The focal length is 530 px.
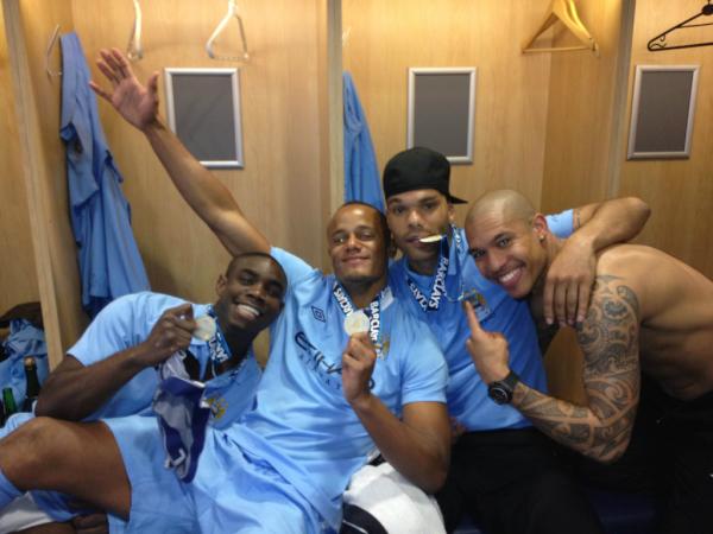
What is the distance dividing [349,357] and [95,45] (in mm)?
2225

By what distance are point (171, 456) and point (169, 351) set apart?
0.94ft

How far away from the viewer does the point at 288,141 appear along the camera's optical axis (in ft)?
9.23

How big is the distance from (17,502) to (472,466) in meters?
1.40

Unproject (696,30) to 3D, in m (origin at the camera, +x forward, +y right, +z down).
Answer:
(2.87, 1.85, -1.29)

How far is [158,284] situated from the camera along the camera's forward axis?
2.88 meters

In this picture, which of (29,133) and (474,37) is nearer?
(29,133)

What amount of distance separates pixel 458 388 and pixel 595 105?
1487 mm

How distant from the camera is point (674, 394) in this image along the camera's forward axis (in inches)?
66.7

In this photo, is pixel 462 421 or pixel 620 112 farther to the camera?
pixel 620 112

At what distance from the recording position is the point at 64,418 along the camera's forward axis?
1549 millimetres

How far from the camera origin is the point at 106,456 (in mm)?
1493

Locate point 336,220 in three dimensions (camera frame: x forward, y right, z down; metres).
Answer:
(1.77, -0.07, -0.16)

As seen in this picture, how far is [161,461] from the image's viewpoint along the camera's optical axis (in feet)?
5.12

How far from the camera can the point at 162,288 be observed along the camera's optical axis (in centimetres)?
289

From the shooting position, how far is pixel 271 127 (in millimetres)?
2789

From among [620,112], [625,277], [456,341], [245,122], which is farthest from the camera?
[245,122]

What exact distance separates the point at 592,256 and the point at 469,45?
5.63 feet

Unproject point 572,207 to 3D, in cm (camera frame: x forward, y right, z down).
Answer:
(263, 107, -30)

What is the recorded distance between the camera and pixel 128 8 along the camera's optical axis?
2.59 metres

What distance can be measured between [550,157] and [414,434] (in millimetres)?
1992

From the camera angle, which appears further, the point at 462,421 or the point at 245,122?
the point at 245,122

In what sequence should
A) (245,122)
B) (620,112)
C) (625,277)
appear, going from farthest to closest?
(245,122)
(620,112)
(625,277)
